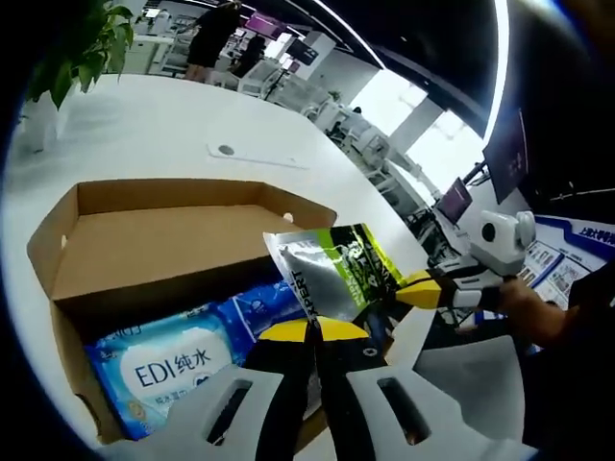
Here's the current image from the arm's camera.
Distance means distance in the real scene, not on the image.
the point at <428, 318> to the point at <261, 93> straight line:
300.3 cm.
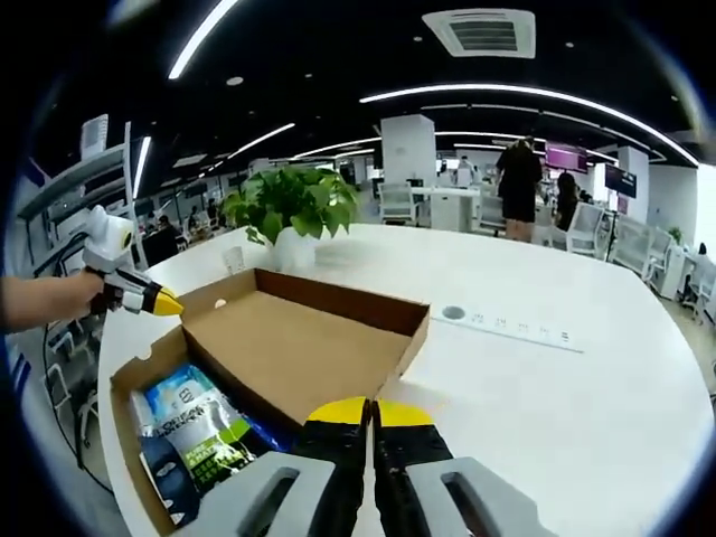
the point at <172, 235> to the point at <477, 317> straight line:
293.9 cm.
